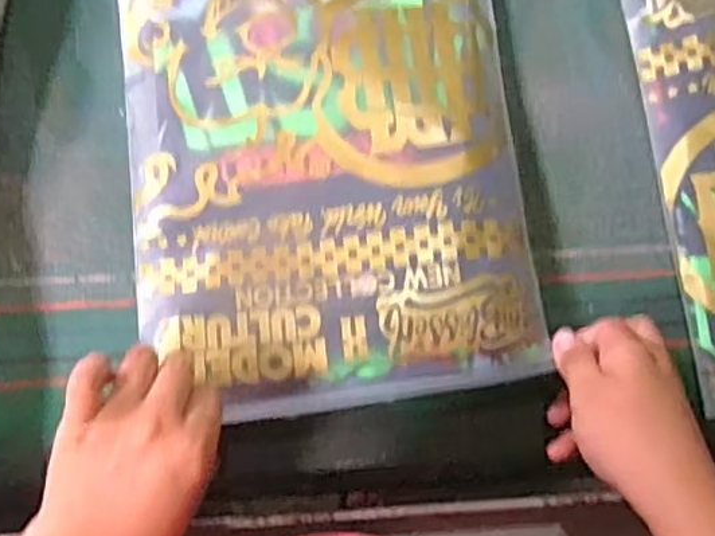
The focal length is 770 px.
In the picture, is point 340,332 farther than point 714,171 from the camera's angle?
No

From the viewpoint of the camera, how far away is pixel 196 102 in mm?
494

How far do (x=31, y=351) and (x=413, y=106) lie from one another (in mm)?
275

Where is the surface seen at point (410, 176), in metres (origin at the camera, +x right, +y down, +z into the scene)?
(0.031, -0.054, 0.471)

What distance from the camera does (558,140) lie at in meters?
0.52

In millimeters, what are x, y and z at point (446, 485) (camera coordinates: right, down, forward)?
(52, 128, 451)

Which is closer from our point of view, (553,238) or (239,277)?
(239,277)

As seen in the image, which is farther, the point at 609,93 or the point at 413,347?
the point at 609,93

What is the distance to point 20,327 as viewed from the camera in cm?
45.2

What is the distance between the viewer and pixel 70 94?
19.60 inches

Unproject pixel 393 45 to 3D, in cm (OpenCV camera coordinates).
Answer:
(2.1, -13.9, 49.5)

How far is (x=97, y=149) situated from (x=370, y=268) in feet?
0.63

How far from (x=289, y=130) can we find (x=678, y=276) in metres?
0.26

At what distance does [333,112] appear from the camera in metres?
0.48

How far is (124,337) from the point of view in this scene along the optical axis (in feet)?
1.50

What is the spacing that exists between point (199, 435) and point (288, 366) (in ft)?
0.27

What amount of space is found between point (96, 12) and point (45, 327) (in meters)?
0.21

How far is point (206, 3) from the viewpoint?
506 millimetres

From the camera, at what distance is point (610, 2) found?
1.803ft

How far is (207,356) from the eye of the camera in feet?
1.43

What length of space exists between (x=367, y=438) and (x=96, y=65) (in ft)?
0.98
